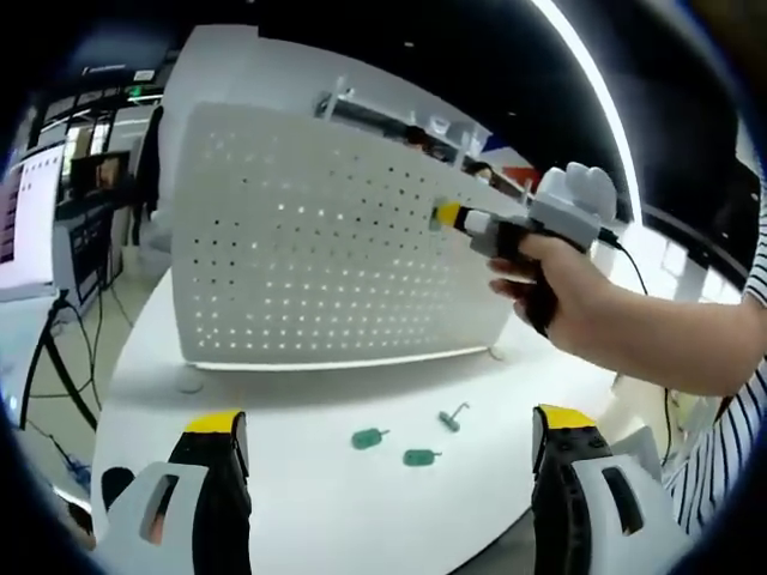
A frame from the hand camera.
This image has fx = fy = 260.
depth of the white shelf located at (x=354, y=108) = 189.5 cm
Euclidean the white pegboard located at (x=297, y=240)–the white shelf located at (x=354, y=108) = 229.8 cm
